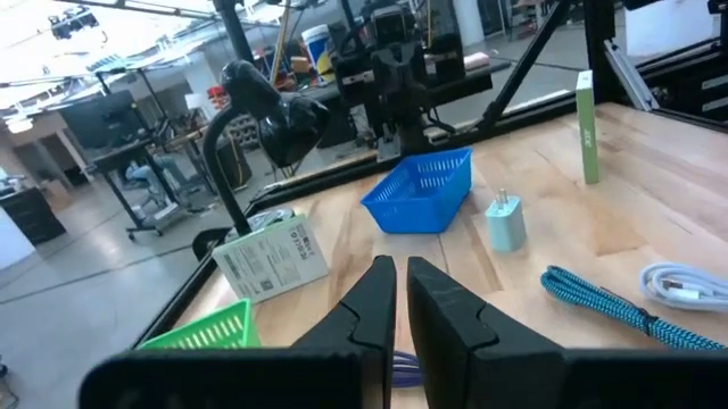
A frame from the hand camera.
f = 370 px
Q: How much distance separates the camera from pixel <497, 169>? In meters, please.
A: 0.586 m
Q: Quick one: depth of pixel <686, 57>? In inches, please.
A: 26.3 in
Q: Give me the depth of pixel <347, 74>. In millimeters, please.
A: 575 mm
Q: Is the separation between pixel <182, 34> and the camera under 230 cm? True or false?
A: false
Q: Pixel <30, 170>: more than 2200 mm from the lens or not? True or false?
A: true
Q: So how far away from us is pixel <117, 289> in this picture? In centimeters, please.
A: 241.9 cm
